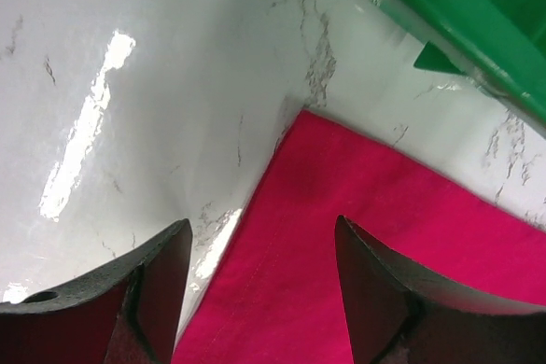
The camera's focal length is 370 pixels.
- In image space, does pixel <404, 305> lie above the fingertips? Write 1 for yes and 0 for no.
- 0
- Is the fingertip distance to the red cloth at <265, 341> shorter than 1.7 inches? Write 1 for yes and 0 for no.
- 0
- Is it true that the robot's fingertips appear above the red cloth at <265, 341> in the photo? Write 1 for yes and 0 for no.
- 1
